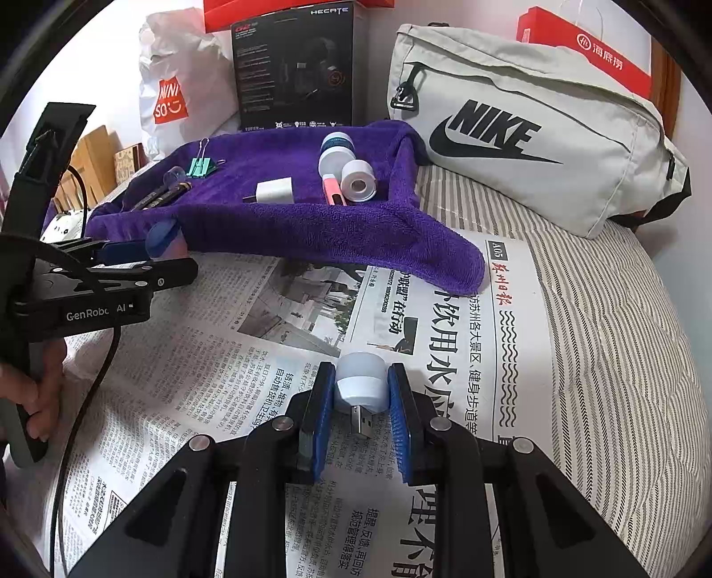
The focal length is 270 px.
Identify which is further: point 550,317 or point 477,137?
point 477,137

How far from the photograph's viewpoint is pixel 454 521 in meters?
0.043

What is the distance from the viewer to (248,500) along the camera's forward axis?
4.7 cm

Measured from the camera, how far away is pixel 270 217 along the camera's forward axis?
0.157 meters

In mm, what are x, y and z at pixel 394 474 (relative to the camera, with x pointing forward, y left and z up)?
(91, -13, -67)

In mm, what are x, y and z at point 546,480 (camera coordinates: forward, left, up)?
(50, -50, -49)

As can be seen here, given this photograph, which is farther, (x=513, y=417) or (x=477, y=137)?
(x=477, y=137)

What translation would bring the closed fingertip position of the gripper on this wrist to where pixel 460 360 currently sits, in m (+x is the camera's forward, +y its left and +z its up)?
(0.000, -0.049, 0.007)

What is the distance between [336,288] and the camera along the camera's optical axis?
0.162 metres

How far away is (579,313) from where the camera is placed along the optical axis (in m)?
0.152

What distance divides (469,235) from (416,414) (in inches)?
5.97

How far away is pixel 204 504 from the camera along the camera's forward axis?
4.6 cm

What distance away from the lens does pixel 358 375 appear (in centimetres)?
10.6

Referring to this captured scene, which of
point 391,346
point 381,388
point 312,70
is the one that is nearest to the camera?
point 381,388

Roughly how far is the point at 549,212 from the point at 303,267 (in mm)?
249

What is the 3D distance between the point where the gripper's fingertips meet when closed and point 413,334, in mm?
34

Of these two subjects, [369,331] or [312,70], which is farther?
[312,70]

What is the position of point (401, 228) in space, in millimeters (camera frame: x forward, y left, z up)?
(148, -22, 41)

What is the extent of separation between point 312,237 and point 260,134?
24.7 centimetres

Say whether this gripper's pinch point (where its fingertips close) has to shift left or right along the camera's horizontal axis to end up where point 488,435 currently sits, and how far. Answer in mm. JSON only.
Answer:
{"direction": "right", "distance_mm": 56}

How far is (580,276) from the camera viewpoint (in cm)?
17.7

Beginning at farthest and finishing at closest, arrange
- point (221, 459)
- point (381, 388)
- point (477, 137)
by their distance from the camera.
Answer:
point (477, 137), point (381, 388), point (221, 459)

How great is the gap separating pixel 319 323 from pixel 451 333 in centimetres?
7.2

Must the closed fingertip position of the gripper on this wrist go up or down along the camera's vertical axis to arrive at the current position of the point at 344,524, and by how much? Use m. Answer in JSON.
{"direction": "down", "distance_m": 0.047}

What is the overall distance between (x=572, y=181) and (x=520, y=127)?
0.073 metres

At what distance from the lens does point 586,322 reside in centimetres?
14.6

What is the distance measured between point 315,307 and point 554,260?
0.196 meters
